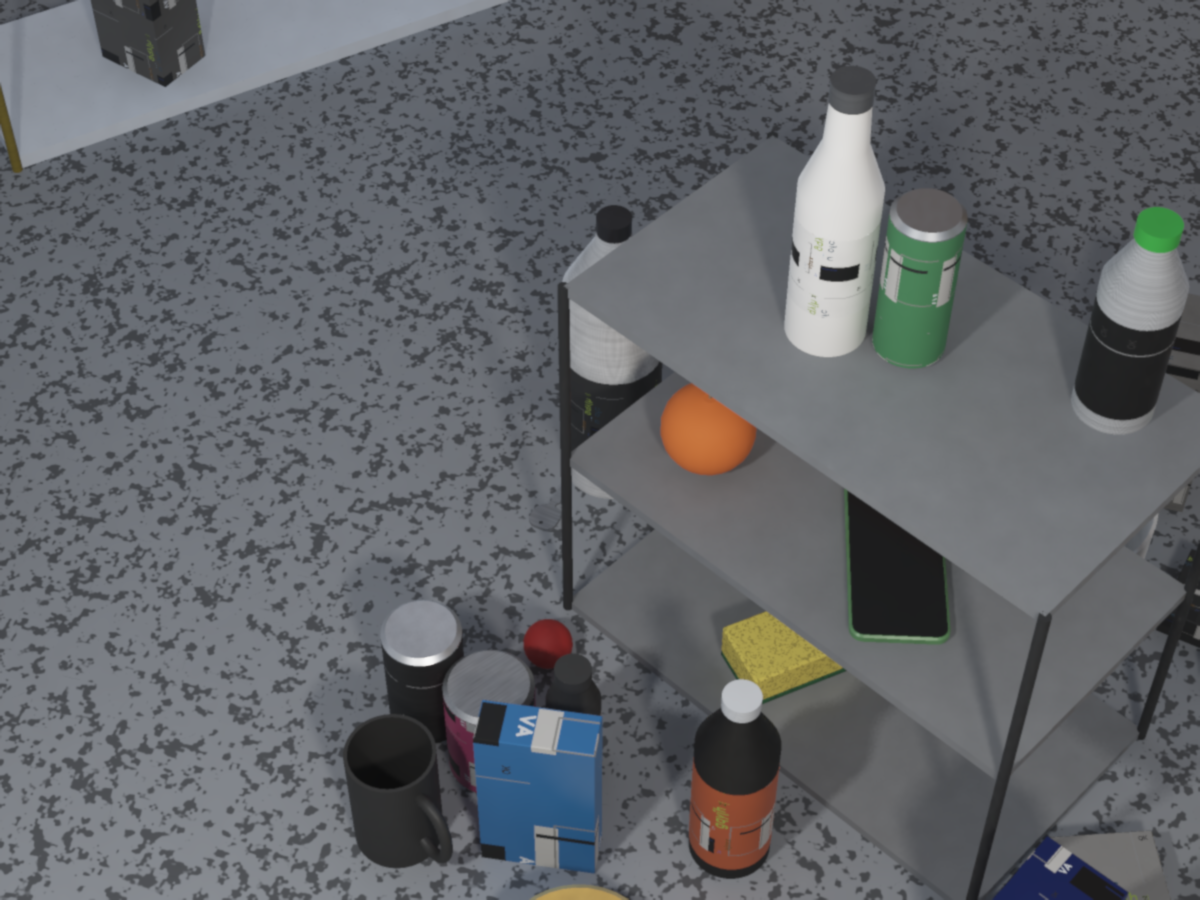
### How far does the camera sit from the box at (x=539, y=785)?
1.66 m

### Compared with the bottle at (x=836, y=225), is the ball at (x=547, y=642) farther from the camera? Yes or no?
yes

### Compute the depth of the mug at (x=401, y=812) in camera coordinates.
1.69 m

